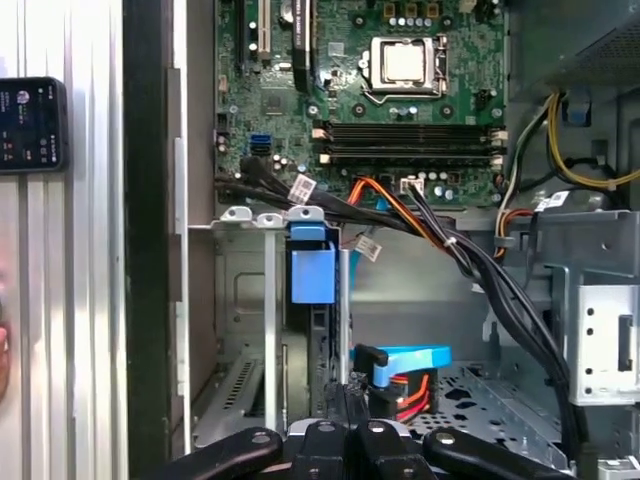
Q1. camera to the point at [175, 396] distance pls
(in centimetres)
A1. Roughly 18.4 cm

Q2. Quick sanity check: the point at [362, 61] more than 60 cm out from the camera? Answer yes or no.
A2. No

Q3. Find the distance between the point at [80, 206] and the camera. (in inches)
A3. Roughly 13.6 in

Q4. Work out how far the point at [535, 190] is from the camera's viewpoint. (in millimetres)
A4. Roughly 347 mm

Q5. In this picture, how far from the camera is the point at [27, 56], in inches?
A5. Roughly 13.4 in

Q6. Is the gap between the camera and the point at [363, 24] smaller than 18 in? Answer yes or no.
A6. Yes

